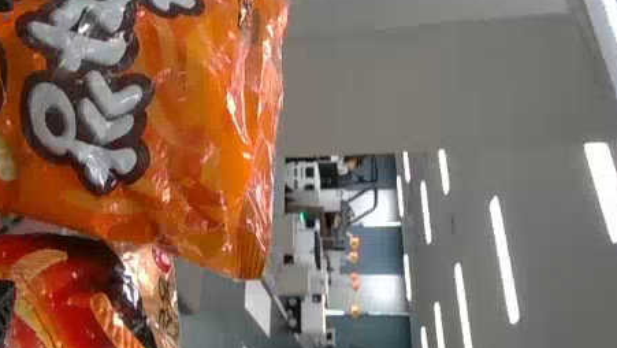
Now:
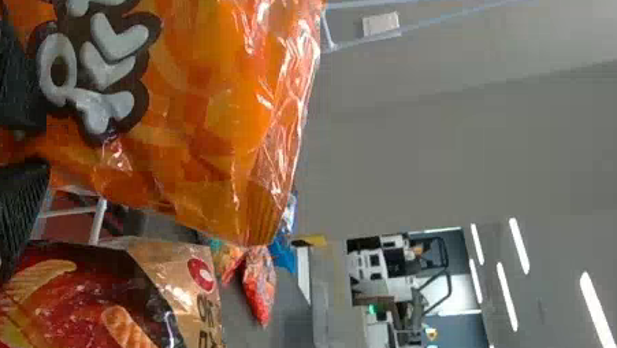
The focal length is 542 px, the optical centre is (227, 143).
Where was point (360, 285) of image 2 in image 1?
[293, 194]
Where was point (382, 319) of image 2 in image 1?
[310, 227]
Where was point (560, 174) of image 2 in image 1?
[486, 114]
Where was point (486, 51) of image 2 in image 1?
out of view
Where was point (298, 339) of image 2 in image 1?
hidden
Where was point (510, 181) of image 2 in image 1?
[441, 116]
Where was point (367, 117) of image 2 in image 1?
[316, 45]
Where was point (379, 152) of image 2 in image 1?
[324, 80]
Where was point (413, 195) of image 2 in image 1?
[351, 122]
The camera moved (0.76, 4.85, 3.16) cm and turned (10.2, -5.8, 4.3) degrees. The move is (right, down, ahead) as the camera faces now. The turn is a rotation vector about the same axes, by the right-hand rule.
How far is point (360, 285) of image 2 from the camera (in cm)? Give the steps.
Match in image 1: (293, 194)
Lens distortion: small
Without the rotation = (293, 194) rotated by (-10.2, 5.8, -4.3) degrees = (360, 288)
Disparity in y = 288 - 285 = 3 px, too small to triangulate
Depth ≈ 790.0 cm
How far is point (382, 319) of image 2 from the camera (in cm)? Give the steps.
Match in image 1: (310, 227)
Lens distortion: small
Without the rotation = (310, 227) rotated by (-10.2, 5.8, -4.3) degrees = (383, 324)
Disparity in y = 324 - 319 = 5 px, too small to triangulate
Depth ≈ 791.4 cm
